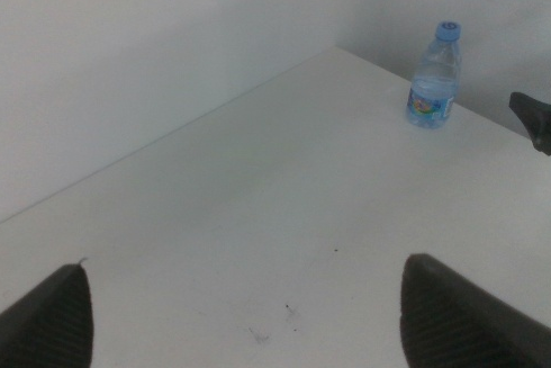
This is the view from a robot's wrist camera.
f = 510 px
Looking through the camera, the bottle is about 0.728 meters away.
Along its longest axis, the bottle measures 0.157 meters.
